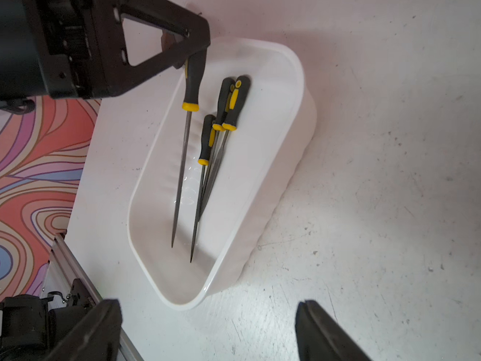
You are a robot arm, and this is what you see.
The left/right displacement of the black-and-yellow handle located at column 208, row 132 relative to the tool tip is 0.010m to the left.
Measured against the claw, the white storage box located at column 276, row 155 lies right.
The end-effector-frame vertical offset from the gripper line to the white storage box located at column 276, row 155 comes out to 0.015m up.
The camera is separated from the black-and-yellow handle located at column 208, row 132 by 0.324m.
